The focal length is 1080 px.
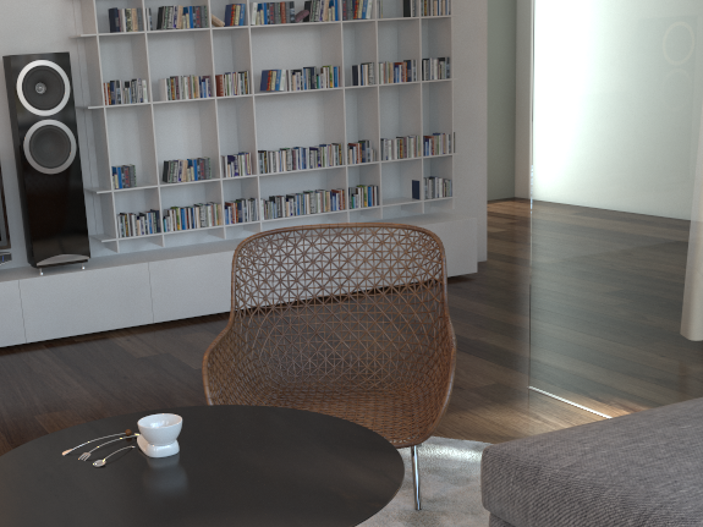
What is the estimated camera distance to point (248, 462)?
2.09 meters

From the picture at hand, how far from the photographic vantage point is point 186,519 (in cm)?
182

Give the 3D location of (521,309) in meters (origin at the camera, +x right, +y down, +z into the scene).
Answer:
(0.82, 0.23, 5.36)

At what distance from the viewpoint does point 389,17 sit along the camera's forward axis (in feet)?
20.1

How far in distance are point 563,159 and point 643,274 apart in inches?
20.4

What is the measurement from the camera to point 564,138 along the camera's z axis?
3.79 m

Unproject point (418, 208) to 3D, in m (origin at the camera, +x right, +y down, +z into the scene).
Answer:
(0.37, -0.30, 6.16)

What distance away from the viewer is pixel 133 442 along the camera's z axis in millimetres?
2230

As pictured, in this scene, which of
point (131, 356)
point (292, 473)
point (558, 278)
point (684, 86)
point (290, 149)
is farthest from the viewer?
point (290, 149)

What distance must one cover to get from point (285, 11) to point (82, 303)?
1.79m

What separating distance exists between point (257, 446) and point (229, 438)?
86 mm

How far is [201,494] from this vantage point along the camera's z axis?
6.34 ft

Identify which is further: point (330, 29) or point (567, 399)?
point (330, 29)

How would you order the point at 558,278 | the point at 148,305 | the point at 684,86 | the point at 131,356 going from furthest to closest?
the point at 148,305 > the point at 131,356 > the point at 558,278 > the point at 684,86

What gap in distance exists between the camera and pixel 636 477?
2072 mm

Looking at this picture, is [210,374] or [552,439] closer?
[552,439]

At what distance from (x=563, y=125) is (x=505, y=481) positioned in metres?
1.81

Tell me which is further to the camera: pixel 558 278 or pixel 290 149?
pixel 290 149

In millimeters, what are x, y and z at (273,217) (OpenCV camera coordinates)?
(-411, -240, 5695)

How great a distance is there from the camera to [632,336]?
3594 millimetres

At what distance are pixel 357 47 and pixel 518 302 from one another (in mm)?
1654

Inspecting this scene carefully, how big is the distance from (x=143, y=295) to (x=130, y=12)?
133 centimetres

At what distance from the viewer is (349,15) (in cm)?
576
